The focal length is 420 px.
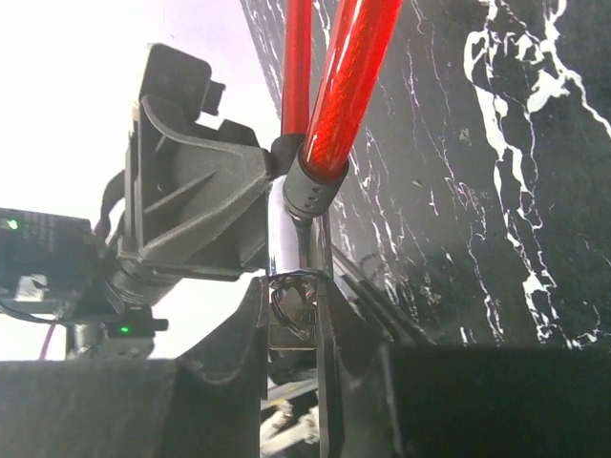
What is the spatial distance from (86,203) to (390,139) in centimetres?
64.0

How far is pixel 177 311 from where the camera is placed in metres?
0.81

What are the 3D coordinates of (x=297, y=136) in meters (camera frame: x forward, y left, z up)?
(0.159, 0.003, 0.035)

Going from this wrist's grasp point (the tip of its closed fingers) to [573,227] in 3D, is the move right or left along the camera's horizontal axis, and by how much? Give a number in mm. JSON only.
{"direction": "right", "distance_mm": 97}

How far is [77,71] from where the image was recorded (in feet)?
2.24

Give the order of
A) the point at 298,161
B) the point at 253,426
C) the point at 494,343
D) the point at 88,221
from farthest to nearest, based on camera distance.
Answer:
the point at 88,221
the point at 494,343
the point at 298,161
the point at 253,426

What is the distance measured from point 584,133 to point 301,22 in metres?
0.12

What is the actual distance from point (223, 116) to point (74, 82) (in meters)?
0.25

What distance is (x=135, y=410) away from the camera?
0.03m

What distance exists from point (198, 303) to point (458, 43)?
29.11 inches

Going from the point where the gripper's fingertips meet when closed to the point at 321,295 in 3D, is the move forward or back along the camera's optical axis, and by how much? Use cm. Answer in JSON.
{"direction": "back", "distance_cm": 2.7}

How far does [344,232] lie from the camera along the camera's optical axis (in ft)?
1.69

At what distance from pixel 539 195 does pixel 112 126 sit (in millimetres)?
718

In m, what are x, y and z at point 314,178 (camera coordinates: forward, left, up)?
(0.136, -0.003, 0.016)

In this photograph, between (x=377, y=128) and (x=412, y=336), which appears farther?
(x=412, y=336)

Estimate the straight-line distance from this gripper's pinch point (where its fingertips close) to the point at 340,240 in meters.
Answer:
0.41

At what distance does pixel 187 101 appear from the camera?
10.98 inches

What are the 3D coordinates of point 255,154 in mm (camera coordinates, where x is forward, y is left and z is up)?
(164, 20, 30)

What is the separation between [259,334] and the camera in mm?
92

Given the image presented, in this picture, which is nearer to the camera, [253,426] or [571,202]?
[253,426]

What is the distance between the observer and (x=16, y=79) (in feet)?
2.19

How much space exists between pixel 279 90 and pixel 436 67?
457mm

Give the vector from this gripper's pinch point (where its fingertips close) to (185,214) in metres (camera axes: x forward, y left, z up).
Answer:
(0.051, 0.056, 0.028)

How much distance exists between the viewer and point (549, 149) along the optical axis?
144mm

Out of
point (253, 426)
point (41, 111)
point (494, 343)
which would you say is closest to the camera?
point (253, 426)

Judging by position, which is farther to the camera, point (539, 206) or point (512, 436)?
point (539, 206)

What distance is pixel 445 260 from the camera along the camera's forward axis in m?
0.26
